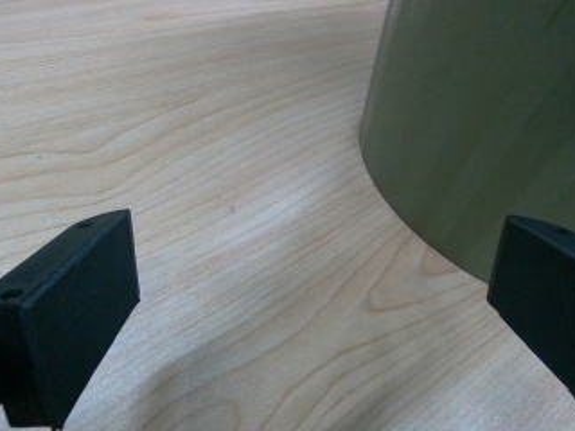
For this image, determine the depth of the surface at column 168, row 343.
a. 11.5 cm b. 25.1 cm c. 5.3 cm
a.
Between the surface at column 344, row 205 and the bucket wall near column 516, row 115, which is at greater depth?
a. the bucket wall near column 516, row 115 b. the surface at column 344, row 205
b.
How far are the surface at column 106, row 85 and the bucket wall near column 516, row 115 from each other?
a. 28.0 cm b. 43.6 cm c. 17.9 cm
c.
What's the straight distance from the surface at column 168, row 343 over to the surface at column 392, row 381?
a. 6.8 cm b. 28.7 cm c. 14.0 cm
a.
